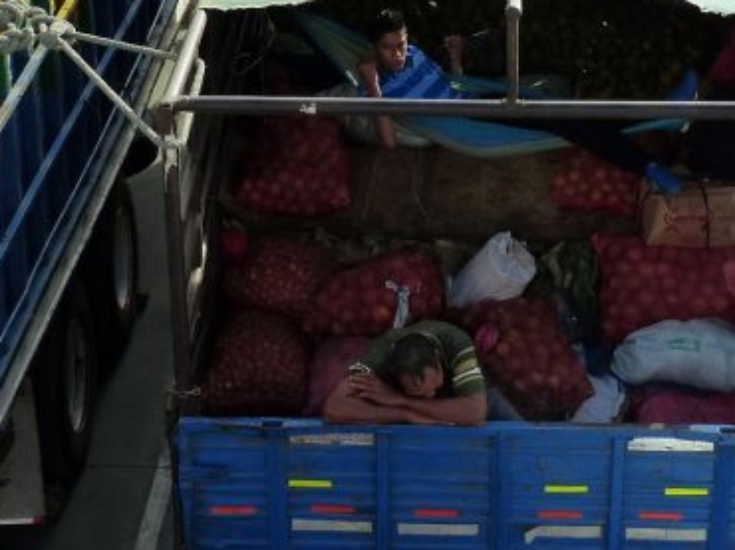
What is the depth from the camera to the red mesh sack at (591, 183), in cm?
665.6
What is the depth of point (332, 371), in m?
6.027
